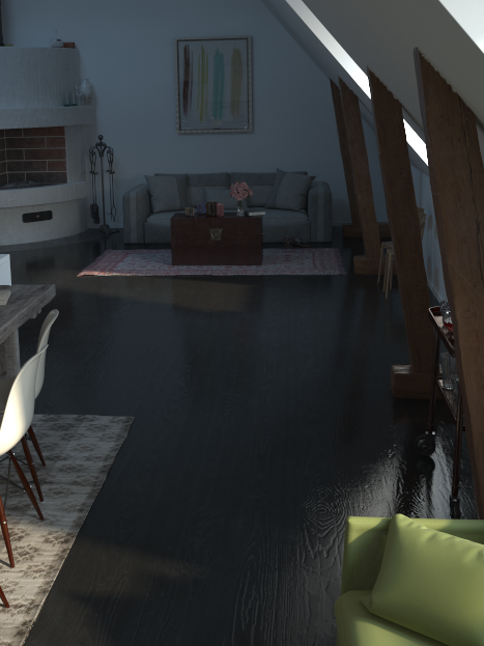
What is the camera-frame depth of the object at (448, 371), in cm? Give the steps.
Edge pixels: (445, 352), (450, 390)
Real size across the line of sight: about 17.3 cm
Size in pixels = sqrt((450 - 445)^2 + (390 - 352)^2) = 38 px
Focal length: about 920 px
Distance = focal length * real size / size in pixels = 920 * 17.3 / 38 = 418.8 cm
